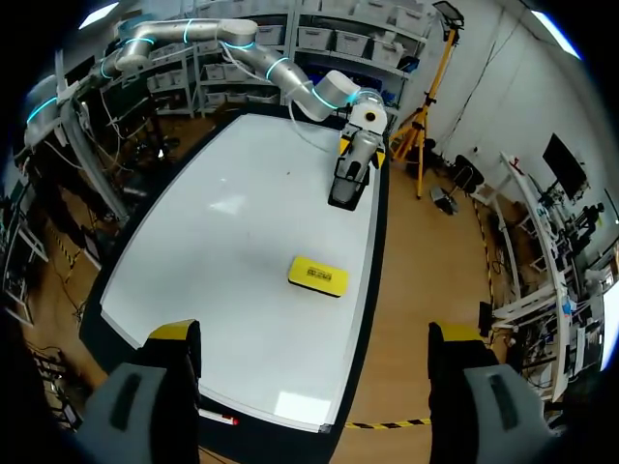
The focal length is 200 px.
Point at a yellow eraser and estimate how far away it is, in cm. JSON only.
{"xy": [310, 275], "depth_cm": 37.7}
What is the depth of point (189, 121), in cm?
205.7
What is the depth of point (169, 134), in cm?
187.8
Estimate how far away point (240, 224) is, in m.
0.44
